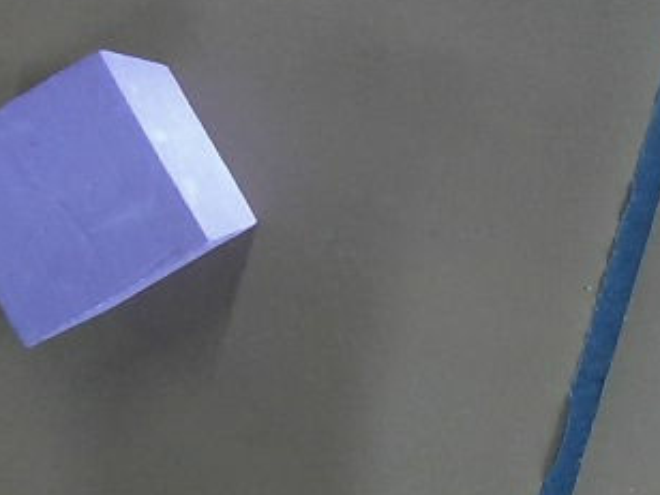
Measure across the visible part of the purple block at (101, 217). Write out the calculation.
Physical size ≈ 6.1 cm
Edges: (28, 91), (142, 287)
Size in the image = √((142 − 28)² + (287 − 91)²) = 227 px
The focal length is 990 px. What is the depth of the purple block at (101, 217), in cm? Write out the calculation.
Depth = focal length × physical size / size in the image = 990 × 6.1 / 227 = 26.6 cm
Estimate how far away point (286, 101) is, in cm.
32.1
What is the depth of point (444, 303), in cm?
32.2
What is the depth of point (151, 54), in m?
0.32
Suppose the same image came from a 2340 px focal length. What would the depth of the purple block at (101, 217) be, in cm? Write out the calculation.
Depth = focal length × physical size / size in the image = 2340 × 6.1 / 227 = 62.9 cm
